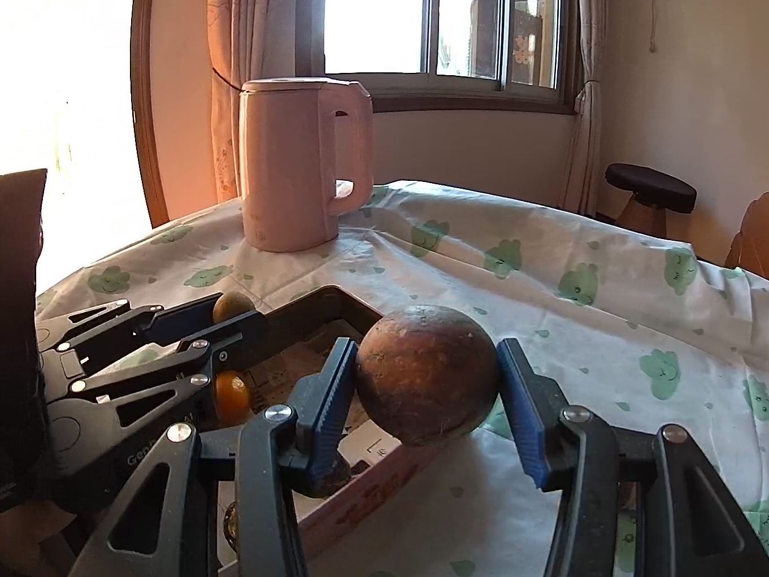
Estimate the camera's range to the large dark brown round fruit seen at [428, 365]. 9 centimetres
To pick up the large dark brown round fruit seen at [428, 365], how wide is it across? 4 centimetres
